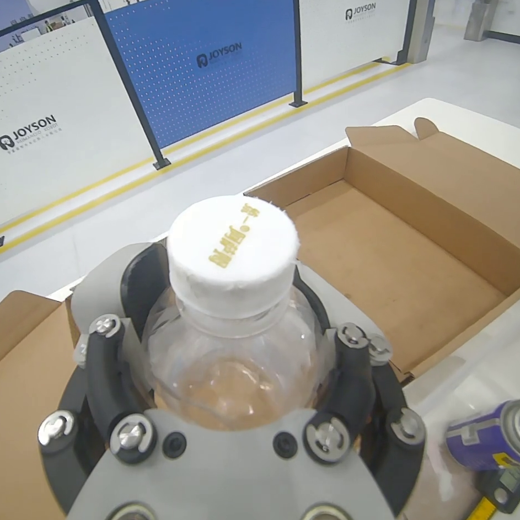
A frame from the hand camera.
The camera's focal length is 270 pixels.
Q1. How much distance lies between the yellow ruler located at <481, 514> and the white cap located at <233, 250>, point to point? Roughly is fine.
A1. about 33 cm

Q2. Estimate the white cap located at <233, 250>'s real width, not how big it looks in the image. Roughly is fine.
A2. about 4 cm

Q3. Which has more distance from the camera: the spray can or the box located at <429, 231>?
A3. the box

